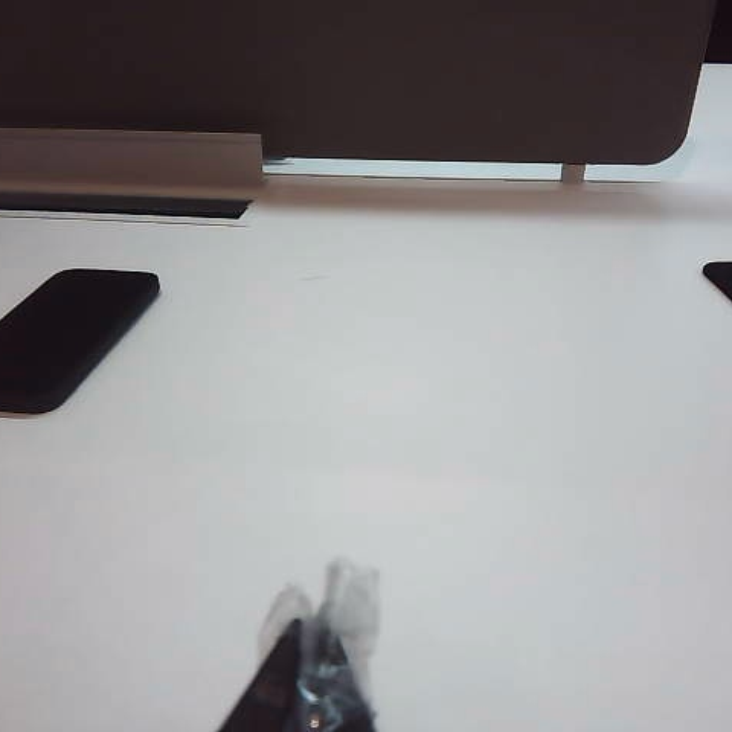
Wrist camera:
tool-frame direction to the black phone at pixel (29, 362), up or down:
down
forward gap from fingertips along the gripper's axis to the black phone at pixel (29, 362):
29.0 cm
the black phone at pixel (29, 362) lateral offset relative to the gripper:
left: 20.5 cm
